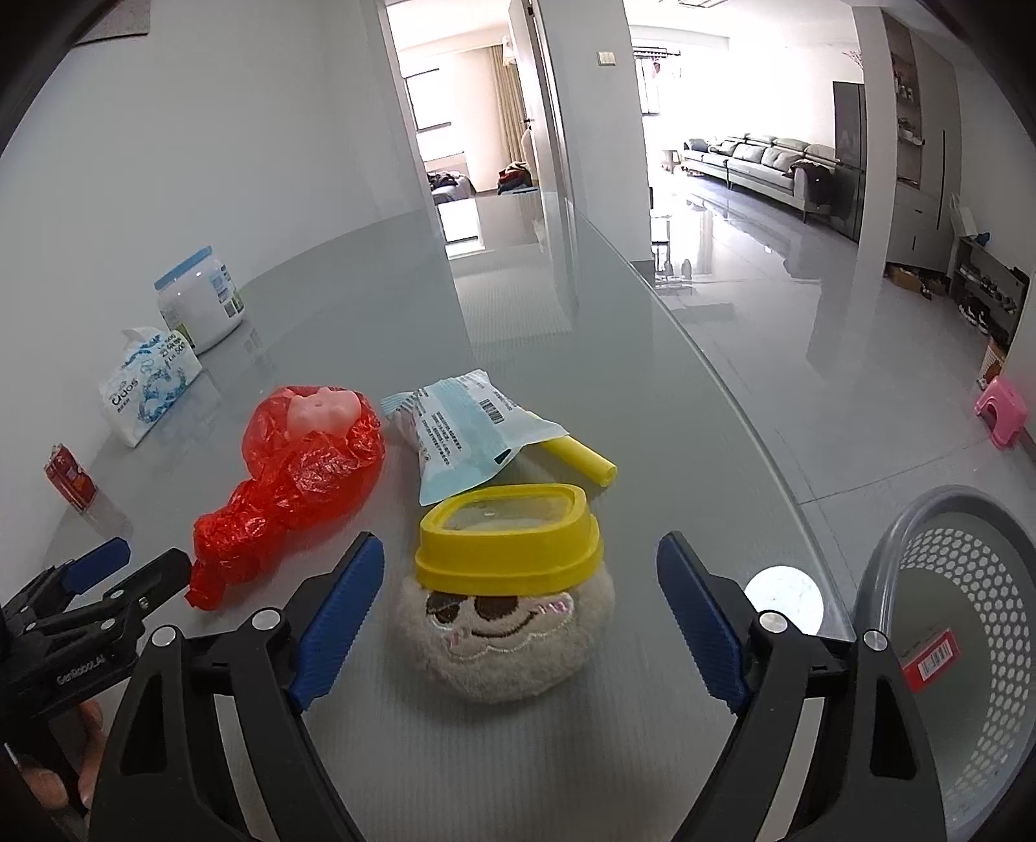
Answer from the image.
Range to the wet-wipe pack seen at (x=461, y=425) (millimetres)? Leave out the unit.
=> 192
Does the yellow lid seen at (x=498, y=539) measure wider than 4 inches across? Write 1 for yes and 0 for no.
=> 0
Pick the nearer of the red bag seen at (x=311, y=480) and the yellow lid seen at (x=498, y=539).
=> yellow lid
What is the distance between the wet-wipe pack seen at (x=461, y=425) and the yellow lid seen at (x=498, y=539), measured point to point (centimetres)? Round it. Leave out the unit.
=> 8
